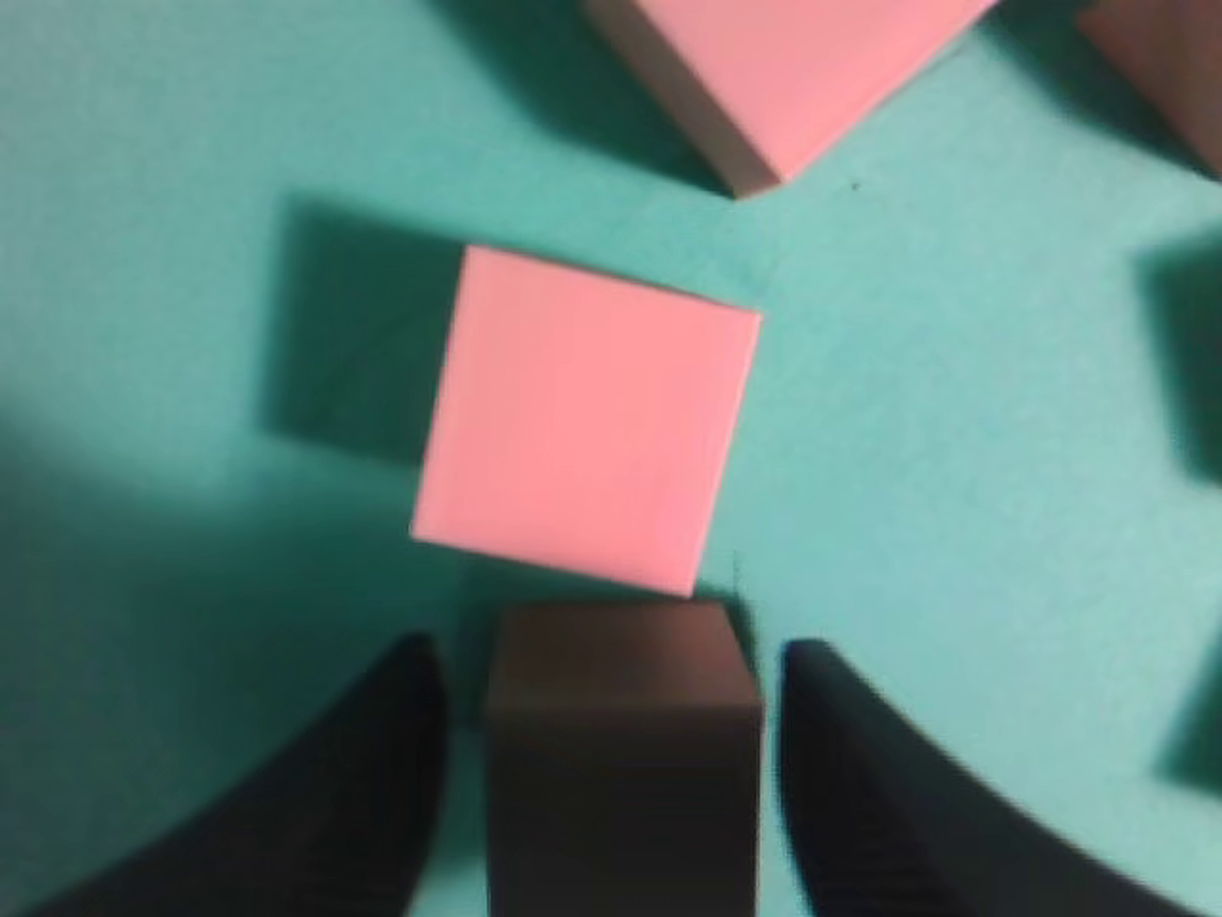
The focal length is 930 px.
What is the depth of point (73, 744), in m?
0.13
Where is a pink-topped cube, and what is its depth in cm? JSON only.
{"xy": [1165, 42], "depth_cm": 10.6}
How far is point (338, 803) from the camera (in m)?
0.08
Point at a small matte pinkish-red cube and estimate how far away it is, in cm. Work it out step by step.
Position in the image: (592, 390)
Edge pixels: (440, 391), (726, 452)
Apparent span = sqrt((726 - 440)**2 + (452 - 391)**2) = 292 px
True span ~ 3.0 cm
Depth = focal length * true span / apparent span = 930 * 3.0 / 292 = 9.6 cm
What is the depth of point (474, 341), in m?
0.09
